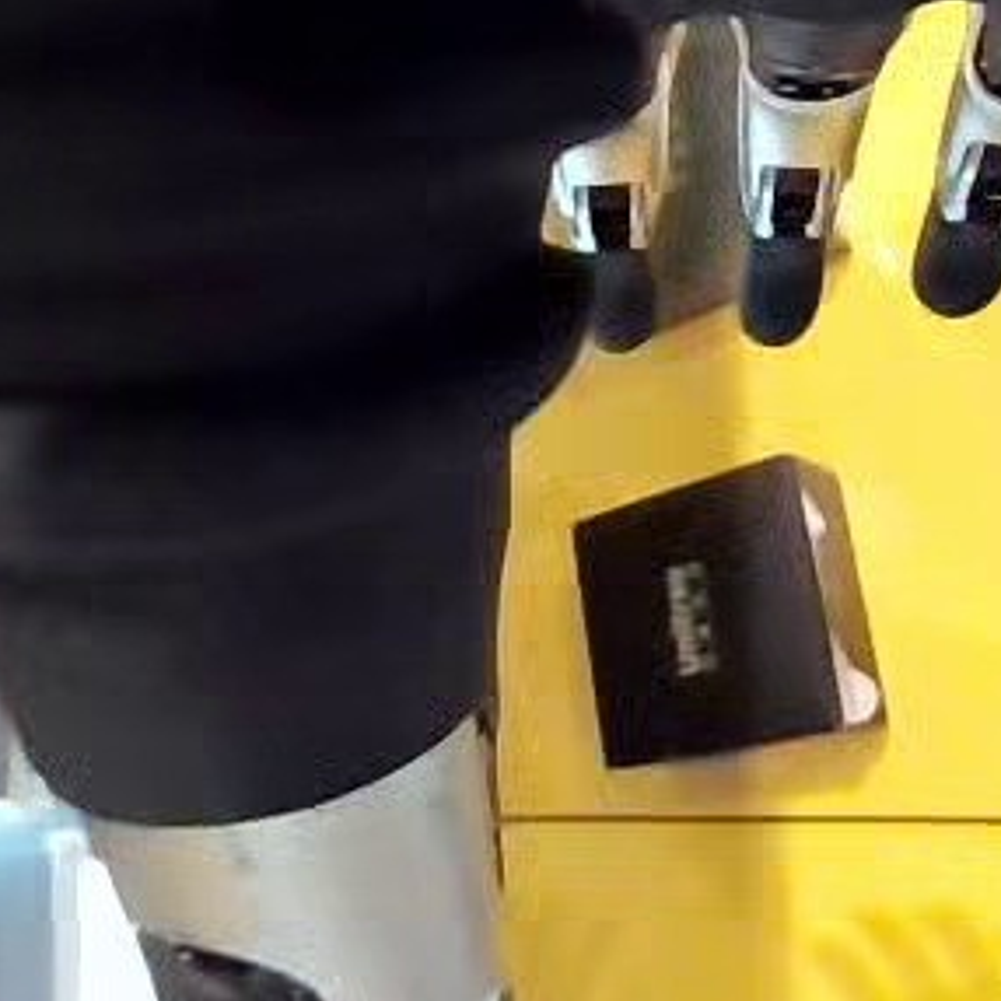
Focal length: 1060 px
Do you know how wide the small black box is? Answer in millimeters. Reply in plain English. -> Edge to edge, the small black box spans 112 millimeters.
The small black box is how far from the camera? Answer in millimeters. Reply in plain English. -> The camera depth at the small black box is 417 millimeters.
